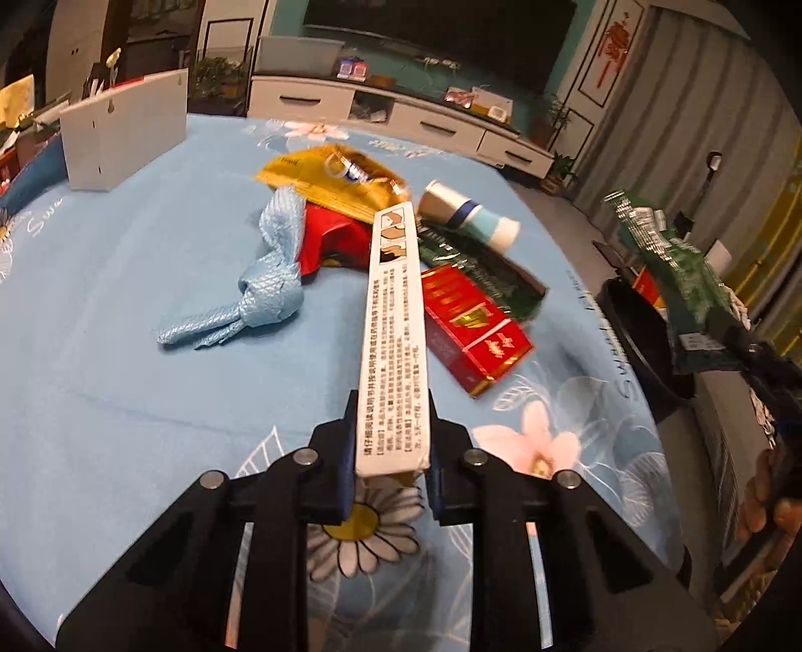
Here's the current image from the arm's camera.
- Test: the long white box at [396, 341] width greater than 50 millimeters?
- no
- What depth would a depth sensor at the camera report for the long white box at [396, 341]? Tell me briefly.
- Depth: 108 millimeters.
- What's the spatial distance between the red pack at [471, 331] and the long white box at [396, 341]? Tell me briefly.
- About 96 millimeters, straight-line.
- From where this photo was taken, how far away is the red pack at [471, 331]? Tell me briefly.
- Approximately 190 millimeters.
